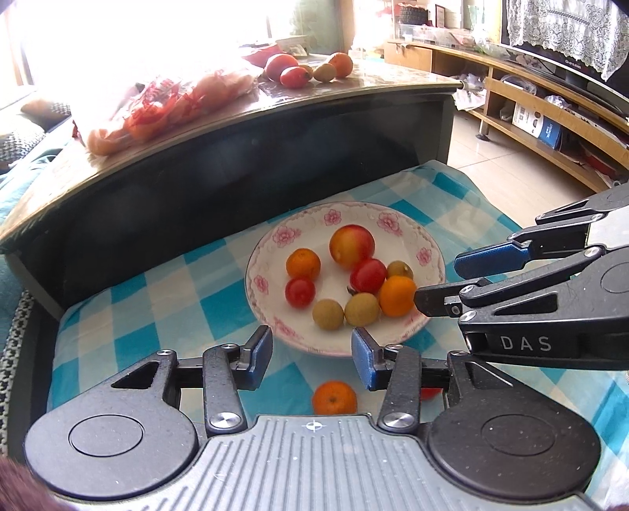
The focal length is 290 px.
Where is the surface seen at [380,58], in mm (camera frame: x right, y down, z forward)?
(438, -1353, 1541)

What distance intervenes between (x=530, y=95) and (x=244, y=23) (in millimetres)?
2066

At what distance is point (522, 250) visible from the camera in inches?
5.22

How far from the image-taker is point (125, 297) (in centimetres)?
28.7

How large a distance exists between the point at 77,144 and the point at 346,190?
487 mm

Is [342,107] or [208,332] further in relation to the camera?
[342,107]

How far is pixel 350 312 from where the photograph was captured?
8.92 inches

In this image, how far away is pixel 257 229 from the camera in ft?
1.10

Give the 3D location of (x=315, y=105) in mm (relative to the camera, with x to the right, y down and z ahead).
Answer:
(2, -159, 261)

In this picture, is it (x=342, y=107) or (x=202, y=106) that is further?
(x=342, y=107)

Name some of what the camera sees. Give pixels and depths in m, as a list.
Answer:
- blue-checked cloth (130, 314): 0.270 m
- orange (334, 397): 0.183 m

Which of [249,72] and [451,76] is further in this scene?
[451,76]

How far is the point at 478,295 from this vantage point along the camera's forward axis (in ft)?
0.34

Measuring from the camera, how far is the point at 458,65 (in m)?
1.07

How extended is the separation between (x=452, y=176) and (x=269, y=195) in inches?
9.56

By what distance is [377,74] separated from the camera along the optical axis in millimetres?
329

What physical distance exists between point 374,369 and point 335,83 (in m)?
0.32

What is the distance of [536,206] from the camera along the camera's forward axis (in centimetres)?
73.0
